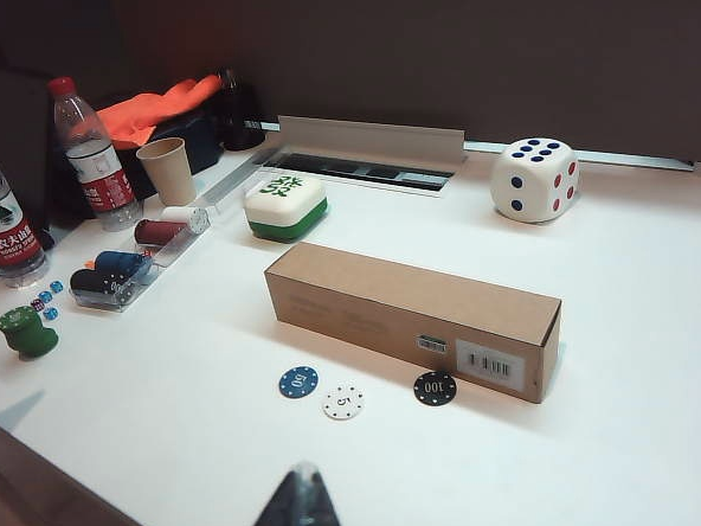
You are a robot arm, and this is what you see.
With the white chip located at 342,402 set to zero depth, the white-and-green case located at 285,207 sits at 20.9 centimeters.
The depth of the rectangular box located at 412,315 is 48.5 centimeters.
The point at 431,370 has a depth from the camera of 51.0 centimeters.
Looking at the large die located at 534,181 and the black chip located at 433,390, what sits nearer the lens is the black chip.
